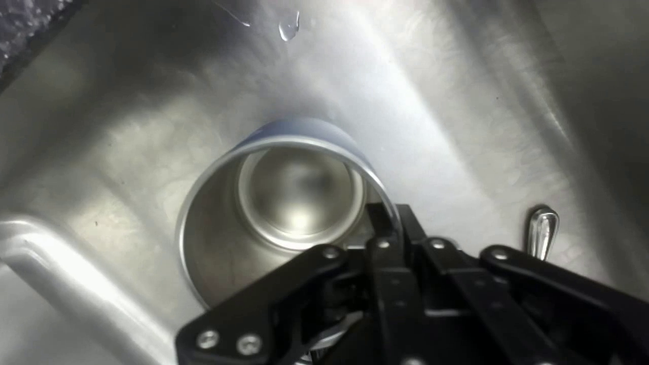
Query: Where in the image do you see the spoon handle, and how far from the camera (in mm)?
Result: (x=542, y=232), 299 millimetres
Query: The sink floor at (x=151, y=101) — depth in mm? Digits only.
Result: 267
